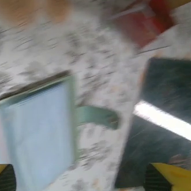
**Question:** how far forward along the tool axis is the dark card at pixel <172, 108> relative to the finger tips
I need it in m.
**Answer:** 0.037 meters.

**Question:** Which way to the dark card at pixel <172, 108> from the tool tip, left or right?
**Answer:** Right.

